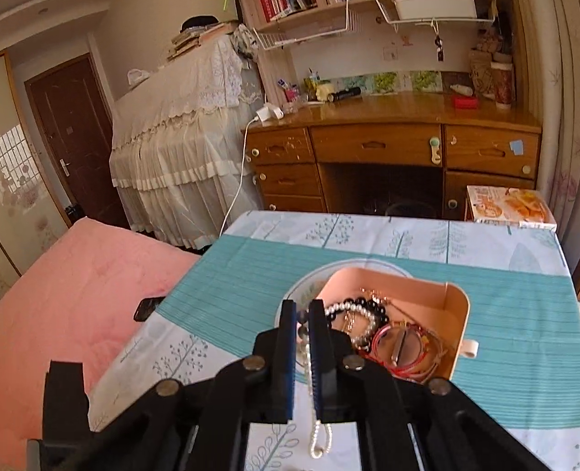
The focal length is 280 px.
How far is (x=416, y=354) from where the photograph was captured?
0.843 ft

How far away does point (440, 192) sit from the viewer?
987mm

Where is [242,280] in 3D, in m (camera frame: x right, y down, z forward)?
(-0.080, 0.076, 0.465)

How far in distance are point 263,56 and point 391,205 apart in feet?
3.174

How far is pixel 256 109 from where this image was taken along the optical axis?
1.304m

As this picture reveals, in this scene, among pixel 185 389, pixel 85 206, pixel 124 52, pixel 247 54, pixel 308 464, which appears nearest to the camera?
pixel 185 389

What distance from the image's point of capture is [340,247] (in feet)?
1.525

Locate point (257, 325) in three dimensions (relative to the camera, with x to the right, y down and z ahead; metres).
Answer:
(-0.046, 0.126, 0.376)

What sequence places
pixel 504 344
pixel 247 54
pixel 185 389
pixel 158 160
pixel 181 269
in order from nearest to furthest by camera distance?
pixel 185 389 < pixel 504 344 < pixel 181 269 < pixel 247 54 < pixel 158 160

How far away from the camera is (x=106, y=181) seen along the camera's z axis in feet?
9.138

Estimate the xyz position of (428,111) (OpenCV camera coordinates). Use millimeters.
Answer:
(464, -420, 794)

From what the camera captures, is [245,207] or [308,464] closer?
[308,464]

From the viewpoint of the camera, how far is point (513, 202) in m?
0.557

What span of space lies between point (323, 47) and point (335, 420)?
1.565 meters

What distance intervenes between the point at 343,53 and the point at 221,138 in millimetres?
763

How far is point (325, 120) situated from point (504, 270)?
81.2 centimetres

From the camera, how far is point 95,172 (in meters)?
2.656

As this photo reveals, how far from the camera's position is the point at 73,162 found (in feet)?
7.846

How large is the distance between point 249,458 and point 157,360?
0.212 metres

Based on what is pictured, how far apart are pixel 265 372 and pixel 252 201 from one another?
1.395 m

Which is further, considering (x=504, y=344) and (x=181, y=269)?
(x=181, y=269)

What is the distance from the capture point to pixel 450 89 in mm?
1026

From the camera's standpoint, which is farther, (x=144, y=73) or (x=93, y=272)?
(x=144, y=73)
